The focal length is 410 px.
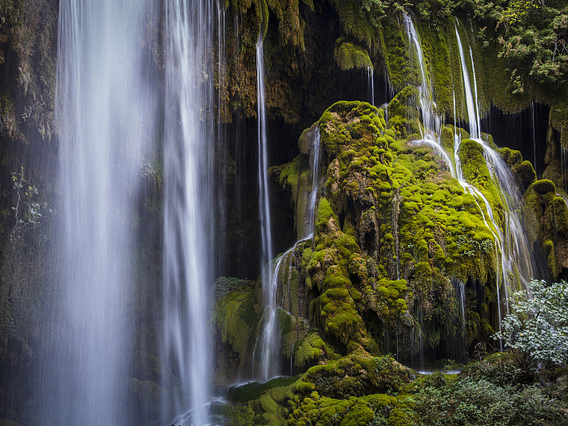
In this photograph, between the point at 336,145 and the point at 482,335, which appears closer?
the point at 482,335

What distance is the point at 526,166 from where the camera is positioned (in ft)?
43.2

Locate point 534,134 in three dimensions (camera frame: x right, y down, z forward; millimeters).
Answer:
(9323, -2922, 15275)

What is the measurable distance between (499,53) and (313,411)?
14.6 m

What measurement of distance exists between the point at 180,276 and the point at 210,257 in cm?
221

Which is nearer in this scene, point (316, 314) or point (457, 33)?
point (316, 314)

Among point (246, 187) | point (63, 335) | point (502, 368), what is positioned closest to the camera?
point (502, 368)

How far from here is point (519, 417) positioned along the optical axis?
572 cm

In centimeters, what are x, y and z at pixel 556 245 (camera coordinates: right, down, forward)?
(800, 96, 1204)

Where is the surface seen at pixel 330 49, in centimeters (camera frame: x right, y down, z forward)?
(171, -604, 1506)

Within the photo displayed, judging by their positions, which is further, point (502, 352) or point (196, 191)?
point (196, 191)

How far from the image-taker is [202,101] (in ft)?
42.0

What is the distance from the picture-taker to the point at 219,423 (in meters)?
9.11

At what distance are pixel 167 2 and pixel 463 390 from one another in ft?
39.1

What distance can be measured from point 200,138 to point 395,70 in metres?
7.43

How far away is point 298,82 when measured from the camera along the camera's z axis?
15041 millimetres

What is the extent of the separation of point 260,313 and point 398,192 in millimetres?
5073

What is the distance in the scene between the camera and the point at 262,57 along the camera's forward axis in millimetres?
13600

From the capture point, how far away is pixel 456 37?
16167 millimetres

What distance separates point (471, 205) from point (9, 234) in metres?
12.1

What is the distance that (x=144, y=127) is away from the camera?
11978 mm

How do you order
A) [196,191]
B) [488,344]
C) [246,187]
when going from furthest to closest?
1. [246,187]
2. [196,191]
3. [488,344]

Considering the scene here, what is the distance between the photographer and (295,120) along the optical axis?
50.6 ft
